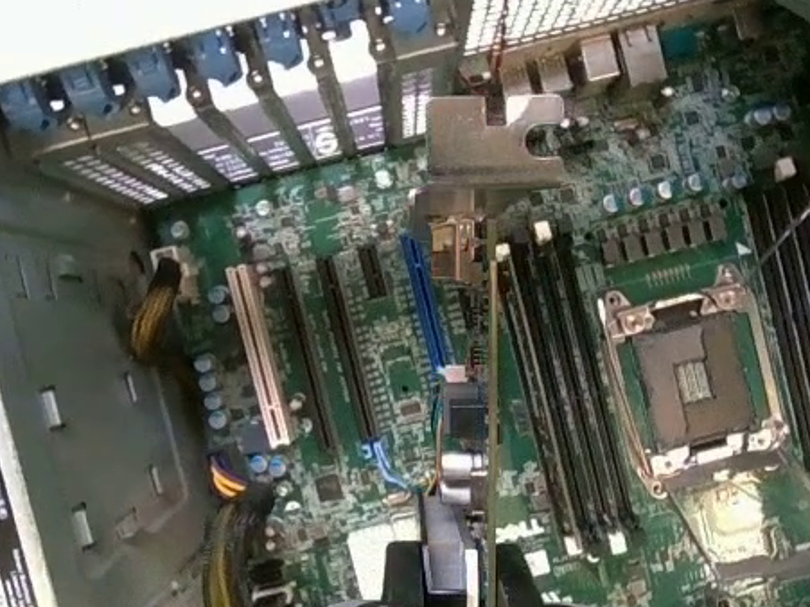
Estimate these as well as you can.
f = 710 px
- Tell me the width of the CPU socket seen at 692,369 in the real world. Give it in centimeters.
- 7.8 cm
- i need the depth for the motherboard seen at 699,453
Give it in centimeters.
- 33.3 cm
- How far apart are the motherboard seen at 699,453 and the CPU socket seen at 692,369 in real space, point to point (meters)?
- 0.040 m
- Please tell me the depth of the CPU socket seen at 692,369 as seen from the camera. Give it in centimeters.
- 33.6 cm
